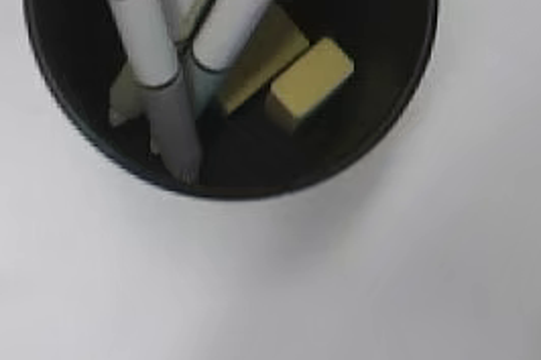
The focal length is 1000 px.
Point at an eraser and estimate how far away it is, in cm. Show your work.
Location: (324, 68)
Opposite edges: (272, 119), (341, 50)
Size in the image = √((341 - 272)² + (119 - 50)²) = 98 px
True size ≈ 2.7 cm
Distance = focal length · true size / size in the image = 1000 · 2.7 / 98 = 27.6 cm
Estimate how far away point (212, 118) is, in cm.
28.4
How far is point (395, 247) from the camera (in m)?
0.299
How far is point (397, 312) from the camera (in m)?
0.300
